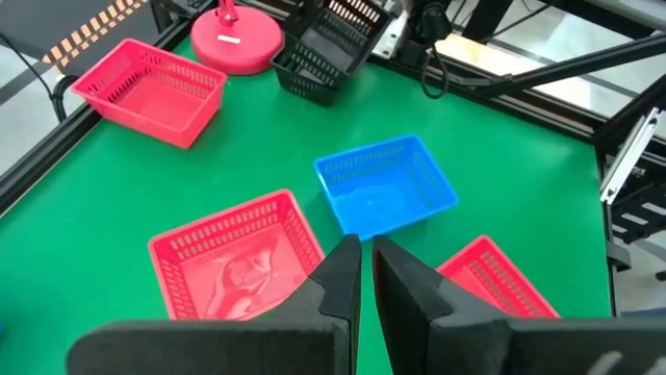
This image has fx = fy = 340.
Operator: In this wrist-cam shot, is the blue basket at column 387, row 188 right of the fingers?
Robot: yes
Operator: What distance along the pointing axis separates the jaws from the blue basket? Roughly is fine. Answer in a sentence.
Robot: That'd be 344mm.
